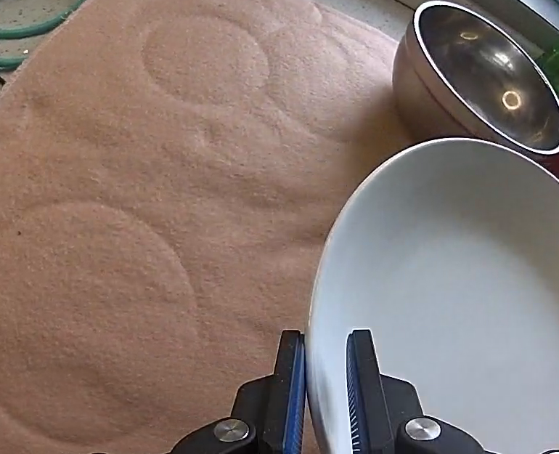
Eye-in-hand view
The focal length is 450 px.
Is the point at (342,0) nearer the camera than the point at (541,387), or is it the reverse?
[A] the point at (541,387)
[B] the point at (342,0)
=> A
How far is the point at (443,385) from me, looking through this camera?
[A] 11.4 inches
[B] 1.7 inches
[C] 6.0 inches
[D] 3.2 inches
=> C
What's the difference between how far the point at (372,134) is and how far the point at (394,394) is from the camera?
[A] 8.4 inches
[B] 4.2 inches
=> A
